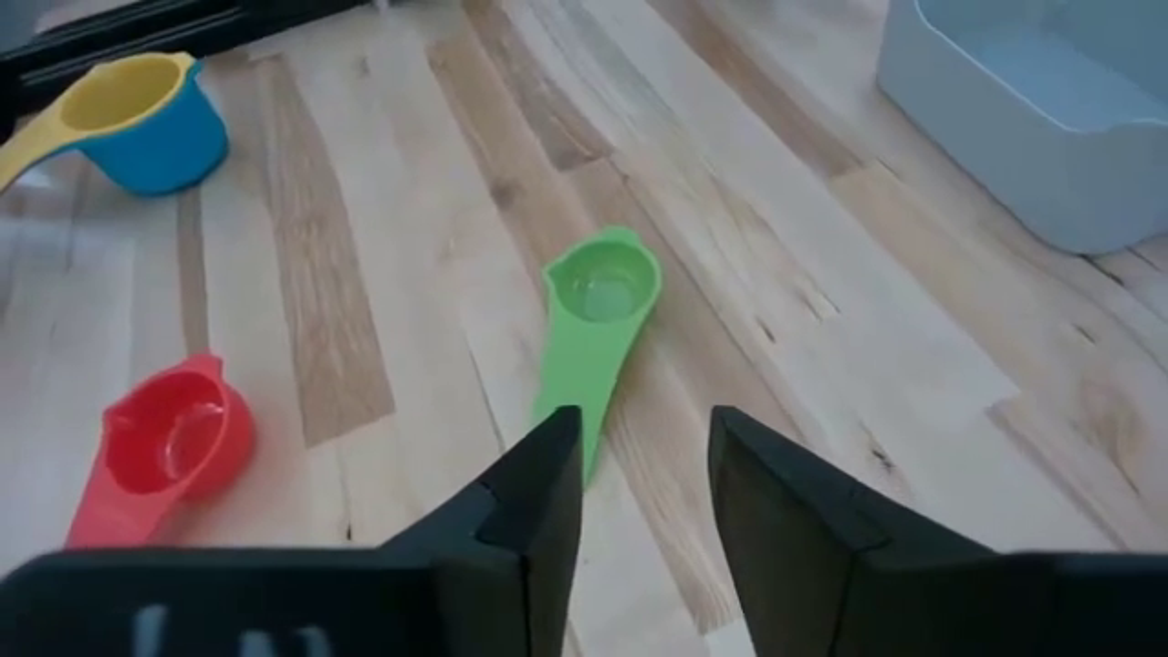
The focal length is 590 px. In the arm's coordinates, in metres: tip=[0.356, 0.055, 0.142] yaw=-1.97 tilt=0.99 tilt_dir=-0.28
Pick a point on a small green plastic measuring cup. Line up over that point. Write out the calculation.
Small green plastic measuring cup: at (599, 312)
Spot straight below the gripper: (687, 600)
Gap right in the image: about -0.032 m
Gap up in the image: about 0.129 m
Image right, in the arm's axes = (cos(yaw), sin(yaw)) = (cos(-1.97), sin(-1.97)) = (-0.389, -0.921)
Image up, in the arm's axes = (-sin(yaw), cos(yaw)) = (0.921, -0.389)
Move = gap right * image right + gap up * image up = -0.032 * (-0.389, -0.921) + 0.129 * (0.921, -0.389) = (0.131, -0.021) m
Goal = tip + move = (0.356, 0.055) + (0.131, -0.021) = (0.487, 0.034) m
Length of the move = sqrt(0.131^2 + (-0.021)^2) = 0.133 m
Lined up before moving (within 0.02 m)? 0.133 >= 0.02, so no
